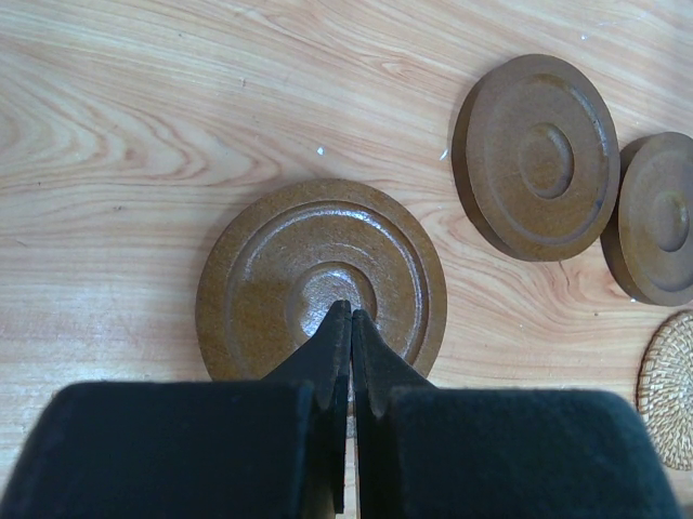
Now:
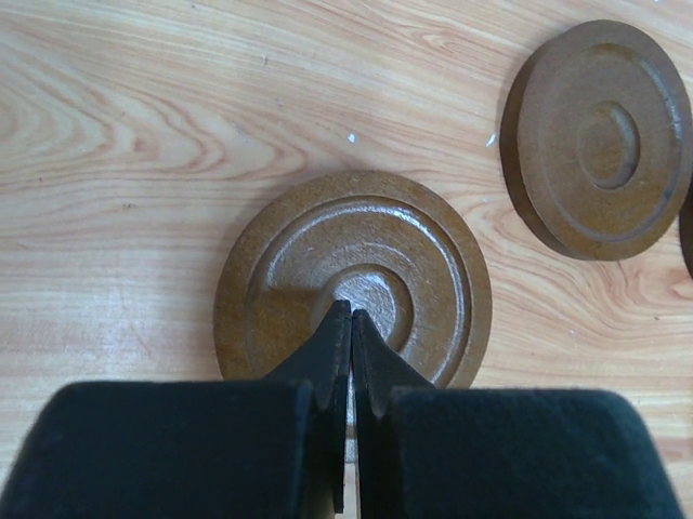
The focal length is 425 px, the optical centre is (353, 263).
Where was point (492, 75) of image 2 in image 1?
[443, 98]
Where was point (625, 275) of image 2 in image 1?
[566, 275]
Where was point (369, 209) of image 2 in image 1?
[336, 212]
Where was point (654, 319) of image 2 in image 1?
[594, 315]
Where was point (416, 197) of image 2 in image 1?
[377, 202]
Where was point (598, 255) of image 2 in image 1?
[540, 256]
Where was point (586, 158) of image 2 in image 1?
[527, 171]
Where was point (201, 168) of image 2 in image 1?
[186, 175]
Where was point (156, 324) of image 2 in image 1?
[142, 316]
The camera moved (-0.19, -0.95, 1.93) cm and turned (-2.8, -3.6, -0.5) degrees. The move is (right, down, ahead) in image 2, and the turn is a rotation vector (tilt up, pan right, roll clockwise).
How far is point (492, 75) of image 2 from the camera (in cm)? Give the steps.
In image 1: (443, 98)
Lens distortion: small
Corrected for the turn = (443, 98) rotated by (2.8, 3.6, 0.5) degrees = (475, 72)
Shift in x = 475 - 492 = -17 px
Pixels from centre = 475 - 353 = 122 px
Depth = (focal length * move right - pixels from centre * move ahead) / shift = (425 * (-0.19) - 122 * 1.93) / (-17) = (-80.75 - 235.46) / (-17) = -316.21 / (-17) = 18.6 cm
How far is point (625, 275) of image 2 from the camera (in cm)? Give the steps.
In image 1: (566, 275)
Lens distortion: small
Corrected for the turn = (566, 275) rotated by (2.8, 3.6, 0.5) degrees = (600, 256)
Shift in x = 600 - 625 = -25 px
Pixels from centre = 600 - 353 = 247 px
Depth = (focal length * move right - pixels from centre * move ahead) / shift = (425 * (-0.19) - 247 * 1.93) / (-25) = (-80.75 - 476.71) / (-25) = -557.46 / (-25) = 22.3 cm
